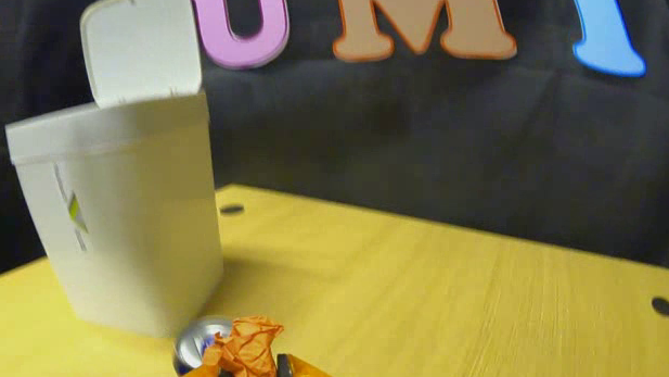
Let me check the distance from the spot at pixel (4, 335) to the white plastic desktop bin at (124, 223).
around 24.9 centimeters
Between the spot at pixel (189, 238) and the white plastic desktop bin at (124, 223), which is at greater depth?
the spot at pixel (189, 238)
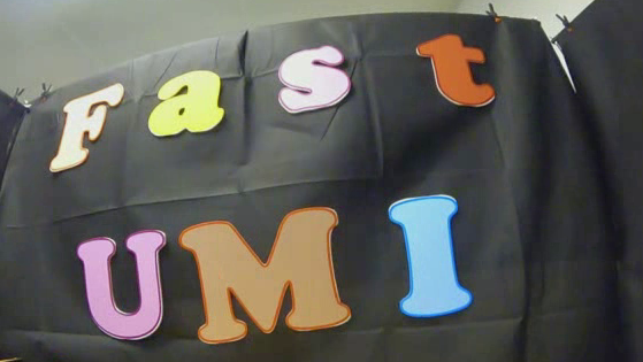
Let me check the distance from the spot at pixel (59, 78) to the spot at pixel (2, 321).
around 118.0 centimeters
Between the spot at pixel (621, 162) and the spot at pixel (2, 321), which is at greater depth?
the spot at pixel (2, 321)
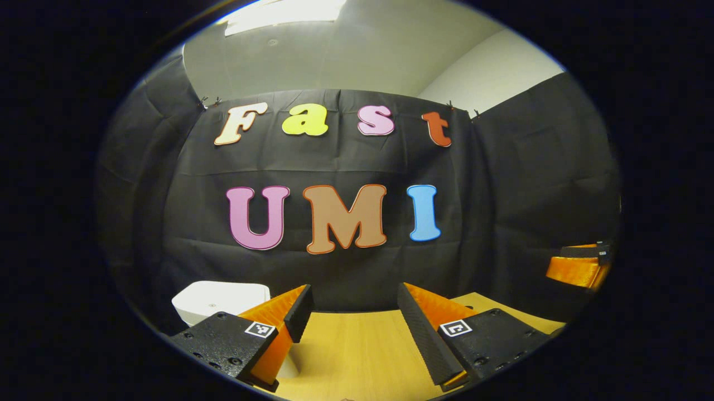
Let me check the distance from the spot at pixel (345, 101) to the spot at pixel (503, 156).
around 89.3 centimeters
Between the spot at pixel (503, 156) and the spot at pixel (358, 331), which is at greater depth?
the spot at pixel (503, 156)
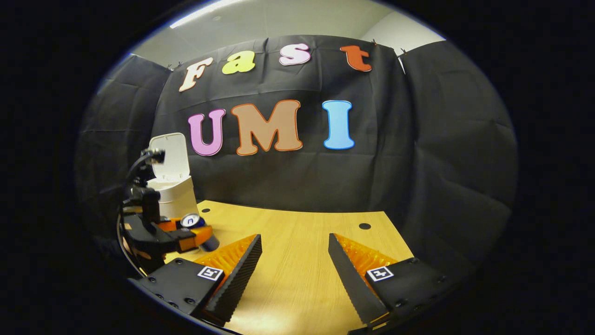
Let me check the distance from the spot at pixel (300, 140) to the light wooden table at (298, 261).
around 57.0 centimeters
Between the light wooden table at (298, 261) and the spot at pixel (201, 99), which is at greater depth?
the spot at pixel (201, 99)
